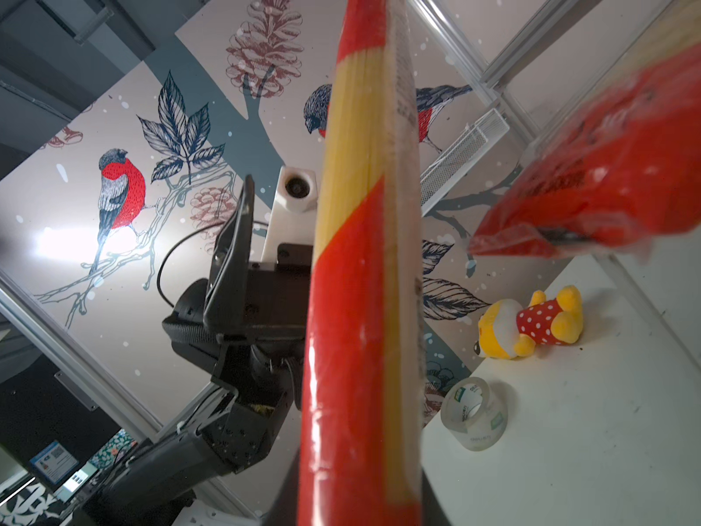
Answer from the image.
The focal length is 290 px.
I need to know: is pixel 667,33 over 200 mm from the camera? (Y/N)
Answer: N.
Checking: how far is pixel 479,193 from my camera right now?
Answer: Roughly 701 mm.
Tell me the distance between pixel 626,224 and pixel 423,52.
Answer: Roughly 753 mm.
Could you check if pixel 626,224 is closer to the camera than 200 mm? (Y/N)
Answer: Y.
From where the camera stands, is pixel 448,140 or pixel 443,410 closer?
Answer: Pixel 443,410.
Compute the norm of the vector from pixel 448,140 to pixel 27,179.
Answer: Roughly 890 mm.
